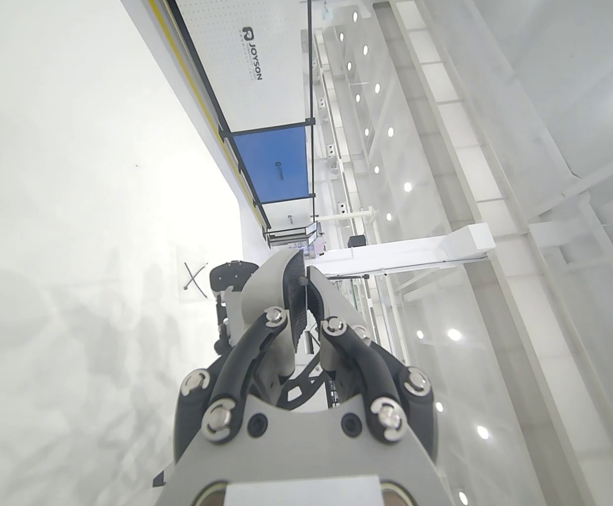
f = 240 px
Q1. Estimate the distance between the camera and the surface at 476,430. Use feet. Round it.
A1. 9 feet

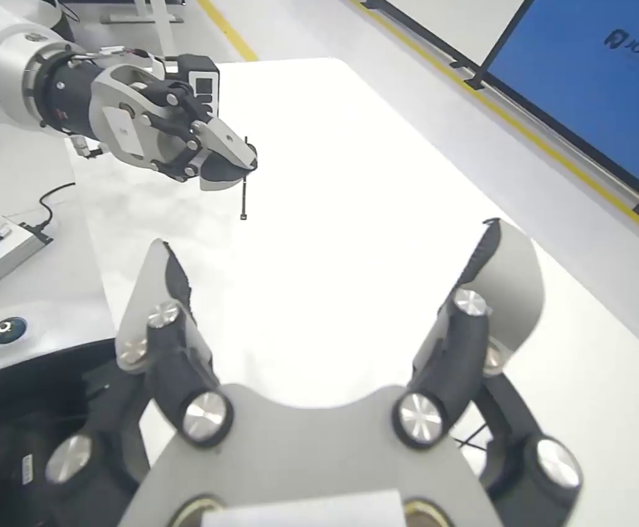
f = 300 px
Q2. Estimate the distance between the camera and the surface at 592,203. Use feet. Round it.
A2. 5 feet

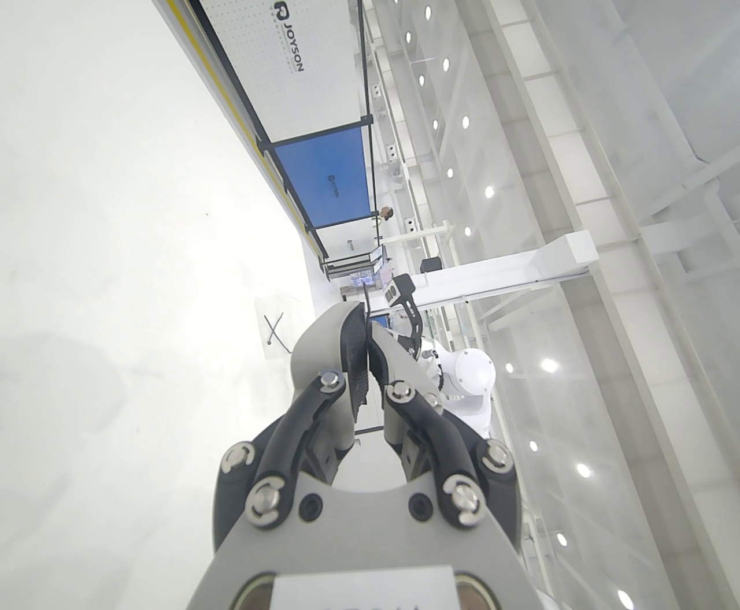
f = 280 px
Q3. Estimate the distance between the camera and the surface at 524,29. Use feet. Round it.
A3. 10 feet

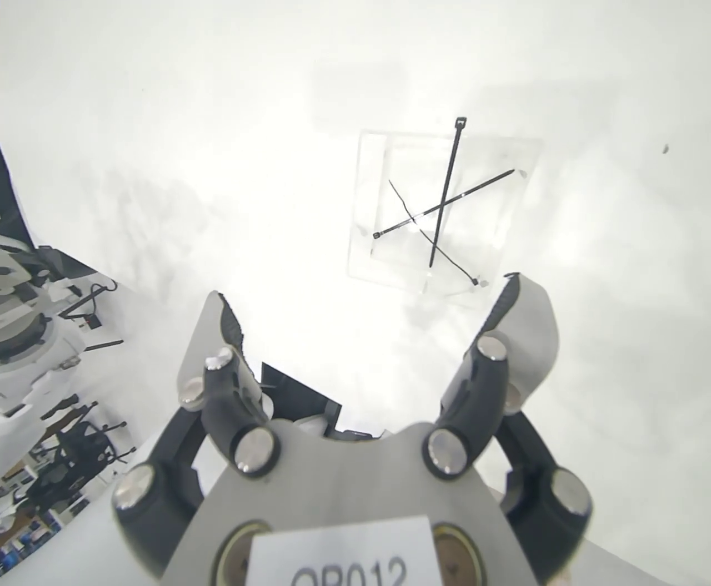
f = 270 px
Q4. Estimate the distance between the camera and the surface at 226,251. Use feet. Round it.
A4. 1 foot

